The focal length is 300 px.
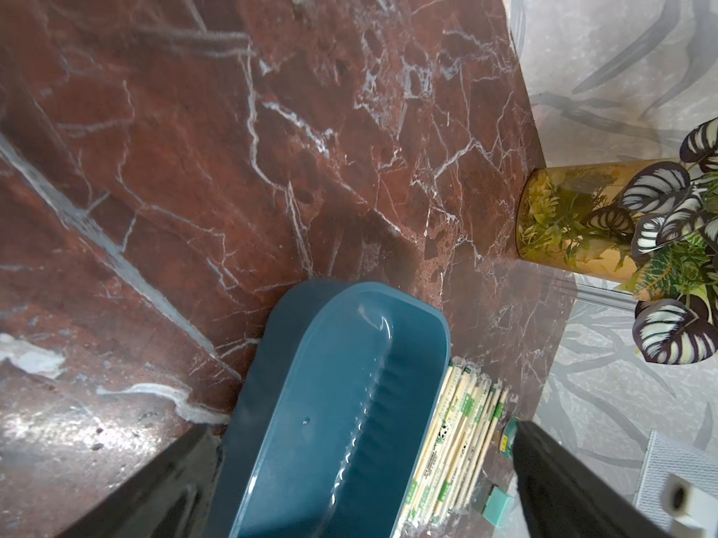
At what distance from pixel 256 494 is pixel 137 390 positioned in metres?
0.13

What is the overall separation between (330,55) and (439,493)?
1.751ft

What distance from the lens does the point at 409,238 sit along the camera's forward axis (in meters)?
0.30

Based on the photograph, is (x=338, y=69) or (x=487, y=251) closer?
(x=338, y=69)

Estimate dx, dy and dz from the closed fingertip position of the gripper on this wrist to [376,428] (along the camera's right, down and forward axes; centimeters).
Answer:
(1.6, 9.8, 20.4)

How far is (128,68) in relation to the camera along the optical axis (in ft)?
0.47

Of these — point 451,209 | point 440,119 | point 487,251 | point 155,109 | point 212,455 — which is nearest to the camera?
point 212,455

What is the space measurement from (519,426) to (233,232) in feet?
0.57

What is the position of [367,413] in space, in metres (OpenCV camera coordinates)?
(0.009, 0.136, 0.304)

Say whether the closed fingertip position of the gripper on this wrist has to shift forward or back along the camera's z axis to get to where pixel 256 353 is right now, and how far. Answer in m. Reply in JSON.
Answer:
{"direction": "forward", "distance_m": 0.112}

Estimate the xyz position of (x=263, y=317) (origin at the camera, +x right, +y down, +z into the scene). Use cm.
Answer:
(-6.8, 3.2, 21.5)

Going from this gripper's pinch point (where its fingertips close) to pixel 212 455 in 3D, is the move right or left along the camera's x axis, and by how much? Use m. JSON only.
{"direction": "left", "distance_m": 0.047}

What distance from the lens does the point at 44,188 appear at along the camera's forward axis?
134mm

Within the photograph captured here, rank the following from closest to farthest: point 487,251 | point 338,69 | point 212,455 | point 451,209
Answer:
point 212,455 → point 338,69 → point 451,209 → point 487,251

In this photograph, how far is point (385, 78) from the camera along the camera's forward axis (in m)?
0.25

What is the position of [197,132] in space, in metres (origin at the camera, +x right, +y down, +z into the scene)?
(-0.090, -0.071, 0.168)

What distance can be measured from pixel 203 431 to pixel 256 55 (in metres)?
0.19

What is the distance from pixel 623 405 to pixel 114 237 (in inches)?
38.19

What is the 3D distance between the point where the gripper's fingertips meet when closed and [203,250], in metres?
0.14

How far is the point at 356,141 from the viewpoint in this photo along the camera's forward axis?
0.786ft

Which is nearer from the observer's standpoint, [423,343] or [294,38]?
[294,38]

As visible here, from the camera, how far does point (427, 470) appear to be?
1.364 ft

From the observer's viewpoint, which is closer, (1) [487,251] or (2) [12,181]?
(2) [12,181]

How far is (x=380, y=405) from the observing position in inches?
11.88

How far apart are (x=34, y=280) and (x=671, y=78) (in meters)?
0.60

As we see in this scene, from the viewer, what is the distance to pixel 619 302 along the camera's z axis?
30.11 inches

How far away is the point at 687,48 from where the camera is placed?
0.33 metres
